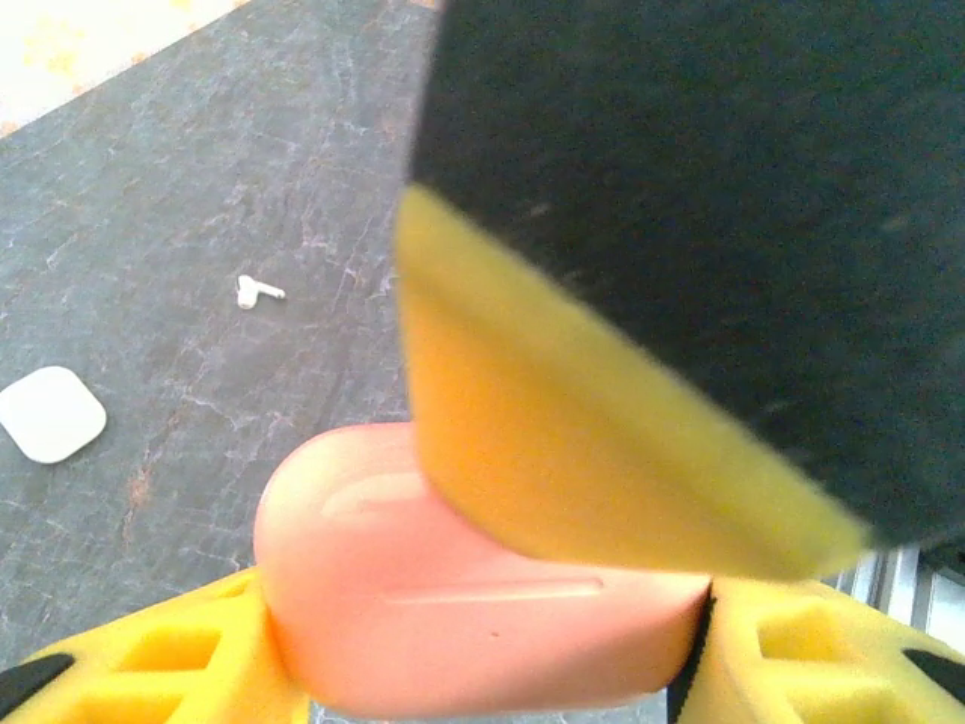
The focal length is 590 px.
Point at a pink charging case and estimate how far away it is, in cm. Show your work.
Position in the image: (454, 605)
Edges: (258, 507), (628, 700)
Apparent size = √((628 - 258)² + (700 - 507)²) = 417 px
Actual size ≈ 5.2 cm
Depth = focal length · actual size / apparent size = 590 · 5.2 / 417 = 7.4 cm
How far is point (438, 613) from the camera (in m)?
0.069
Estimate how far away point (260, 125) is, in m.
0.524
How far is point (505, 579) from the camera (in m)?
0.068
